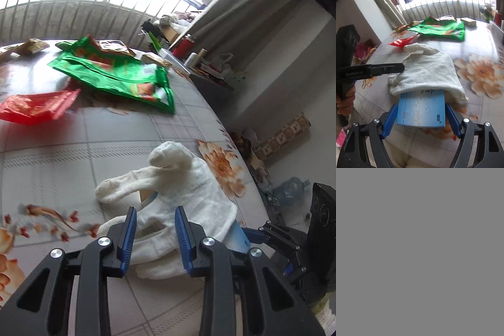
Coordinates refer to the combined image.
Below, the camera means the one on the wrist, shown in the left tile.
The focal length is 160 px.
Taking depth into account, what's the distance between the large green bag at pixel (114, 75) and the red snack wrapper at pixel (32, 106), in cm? 17.1 cm.
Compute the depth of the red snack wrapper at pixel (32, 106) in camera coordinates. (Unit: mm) 127 mm.
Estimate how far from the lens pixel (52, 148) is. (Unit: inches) 5.3 in.
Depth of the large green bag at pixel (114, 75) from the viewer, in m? 0.251 m.
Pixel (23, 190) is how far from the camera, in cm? 9.7 cm.
